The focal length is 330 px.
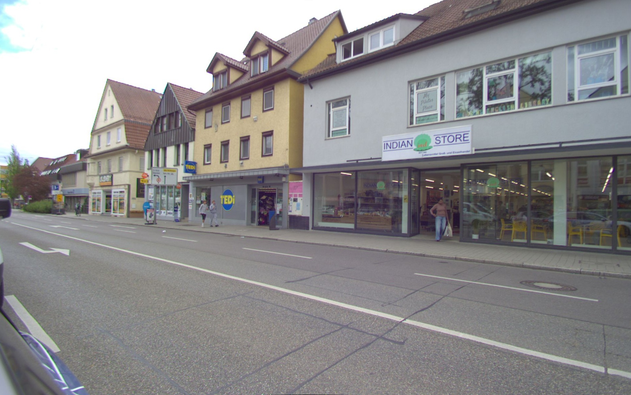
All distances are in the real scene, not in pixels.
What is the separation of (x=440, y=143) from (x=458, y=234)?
16.7ft

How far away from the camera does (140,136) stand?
3509 cm

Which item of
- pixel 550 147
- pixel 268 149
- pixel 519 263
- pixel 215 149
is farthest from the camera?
pixel 215 149

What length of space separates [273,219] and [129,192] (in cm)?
2289

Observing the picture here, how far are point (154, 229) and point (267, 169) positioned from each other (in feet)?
25.5

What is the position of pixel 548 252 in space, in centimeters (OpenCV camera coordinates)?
(724, 165, 997)

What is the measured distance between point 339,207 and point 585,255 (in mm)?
11828

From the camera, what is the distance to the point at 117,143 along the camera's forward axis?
35.9 metres

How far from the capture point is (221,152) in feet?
76.1

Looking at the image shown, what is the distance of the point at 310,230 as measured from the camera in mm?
17336

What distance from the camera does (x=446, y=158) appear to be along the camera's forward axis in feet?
38.7

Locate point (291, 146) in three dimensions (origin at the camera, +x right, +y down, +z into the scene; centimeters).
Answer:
(-109, -278, 1891)

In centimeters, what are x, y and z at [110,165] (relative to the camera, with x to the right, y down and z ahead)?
(-2309, -347, 3776)

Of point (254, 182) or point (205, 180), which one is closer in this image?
point (254, 182)

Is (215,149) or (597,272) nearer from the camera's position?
(597,272)

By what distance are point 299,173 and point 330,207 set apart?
2967 mm

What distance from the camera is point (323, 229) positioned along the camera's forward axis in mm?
16993

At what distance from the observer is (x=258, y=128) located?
67.5 feet

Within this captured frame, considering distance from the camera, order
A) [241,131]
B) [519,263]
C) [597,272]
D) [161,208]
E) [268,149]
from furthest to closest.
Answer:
[161,208] → [241,131] → [268,149] → [519,263] → [597,272]

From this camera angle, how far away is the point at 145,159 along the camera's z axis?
115ft

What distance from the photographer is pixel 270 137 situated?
1996 cm

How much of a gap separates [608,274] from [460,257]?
310 centimetres

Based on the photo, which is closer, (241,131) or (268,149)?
(268,149)
